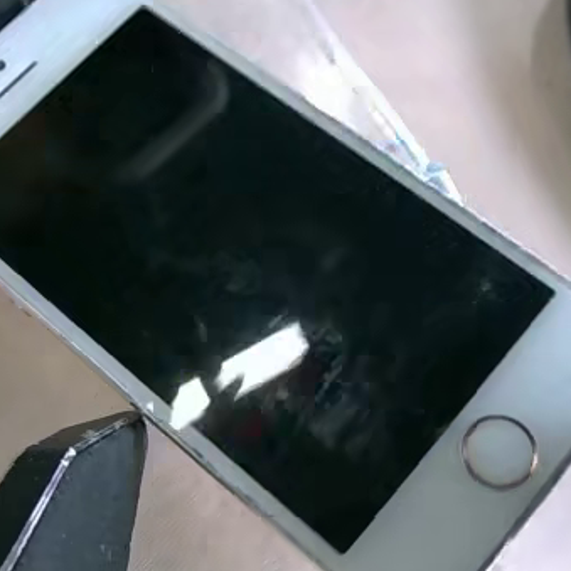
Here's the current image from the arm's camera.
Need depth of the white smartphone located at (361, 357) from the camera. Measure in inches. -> 3.8
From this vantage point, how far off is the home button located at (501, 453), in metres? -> 0.093
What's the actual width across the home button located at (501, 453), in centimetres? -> 1.0
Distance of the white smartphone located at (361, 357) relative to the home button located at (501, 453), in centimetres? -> 2.4
